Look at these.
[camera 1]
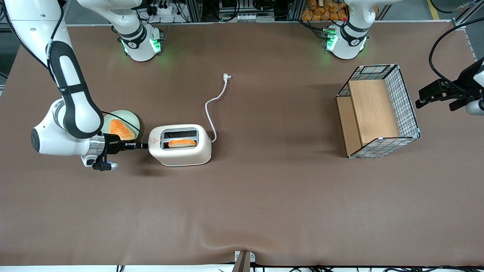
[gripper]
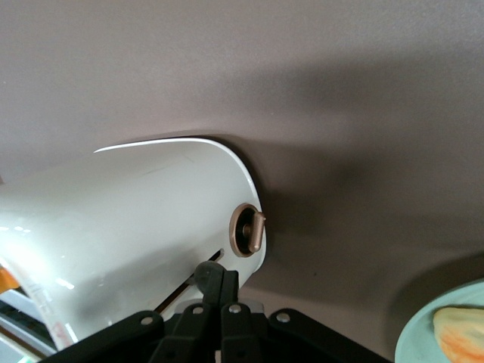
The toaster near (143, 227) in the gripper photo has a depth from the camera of 15.2 cm.
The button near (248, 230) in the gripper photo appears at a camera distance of 21.3 cm.
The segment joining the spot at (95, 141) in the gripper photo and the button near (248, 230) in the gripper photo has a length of 23.9 cm.
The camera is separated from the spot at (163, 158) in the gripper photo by 20.2 cm.
